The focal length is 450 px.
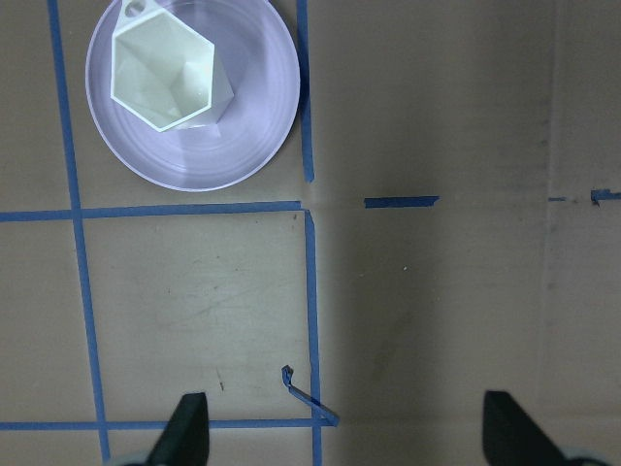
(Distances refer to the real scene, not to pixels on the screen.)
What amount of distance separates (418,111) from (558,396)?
0.339 meters

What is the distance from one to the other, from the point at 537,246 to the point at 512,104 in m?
0.143

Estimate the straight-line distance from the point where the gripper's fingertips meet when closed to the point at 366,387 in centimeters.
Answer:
34.7

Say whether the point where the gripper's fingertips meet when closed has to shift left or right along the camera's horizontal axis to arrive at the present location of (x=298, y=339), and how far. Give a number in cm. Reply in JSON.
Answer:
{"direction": "left", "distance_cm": 2.9}

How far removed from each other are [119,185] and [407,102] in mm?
299

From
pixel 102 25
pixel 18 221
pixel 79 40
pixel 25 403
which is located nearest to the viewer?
pixel 102 25

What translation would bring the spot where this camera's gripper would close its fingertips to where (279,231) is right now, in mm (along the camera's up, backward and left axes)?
(59, -300, 47)

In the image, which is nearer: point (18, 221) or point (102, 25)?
point (102, 25)

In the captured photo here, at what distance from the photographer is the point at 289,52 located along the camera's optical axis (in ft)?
1.349

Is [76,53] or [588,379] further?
[588,379]

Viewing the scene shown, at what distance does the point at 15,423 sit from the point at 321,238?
0.411 metres

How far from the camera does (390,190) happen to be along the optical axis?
450 millimetres

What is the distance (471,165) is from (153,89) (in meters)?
0.310

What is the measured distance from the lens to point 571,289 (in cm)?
46.1

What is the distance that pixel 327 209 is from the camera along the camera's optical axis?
455 millimetres

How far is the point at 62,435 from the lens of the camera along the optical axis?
1.669 feet

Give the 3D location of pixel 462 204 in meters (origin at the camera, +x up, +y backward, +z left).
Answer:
(0.028, -0.450, -0.148)

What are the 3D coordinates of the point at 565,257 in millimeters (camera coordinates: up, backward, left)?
(-26, -455, -255)

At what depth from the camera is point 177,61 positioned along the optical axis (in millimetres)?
420

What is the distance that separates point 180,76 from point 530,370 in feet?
1.535

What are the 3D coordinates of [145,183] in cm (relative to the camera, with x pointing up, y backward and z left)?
(4.9, -45.7, 17.3)

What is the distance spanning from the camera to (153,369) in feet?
1.611

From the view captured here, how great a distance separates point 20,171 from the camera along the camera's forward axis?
0.458 meters

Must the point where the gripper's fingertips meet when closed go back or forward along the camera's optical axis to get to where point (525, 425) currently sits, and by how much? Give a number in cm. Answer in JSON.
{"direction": "back", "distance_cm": 4.0}

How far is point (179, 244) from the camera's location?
466mm

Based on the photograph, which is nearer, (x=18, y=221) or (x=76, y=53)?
(x=76, y=53)

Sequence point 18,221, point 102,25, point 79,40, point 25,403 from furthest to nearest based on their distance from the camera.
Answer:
point 25,403
point 18,221
point 79,40
point 102,25
